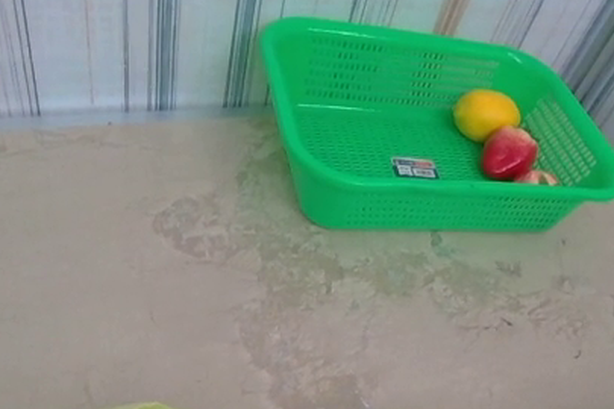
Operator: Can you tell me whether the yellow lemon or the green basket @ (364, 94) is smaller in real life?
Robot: yellow lemon
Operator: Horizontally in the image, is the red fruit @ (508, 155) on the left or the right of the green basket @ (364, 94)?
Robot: right
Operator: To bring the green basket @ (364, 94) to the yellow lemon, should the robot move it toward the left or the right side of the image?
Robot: right
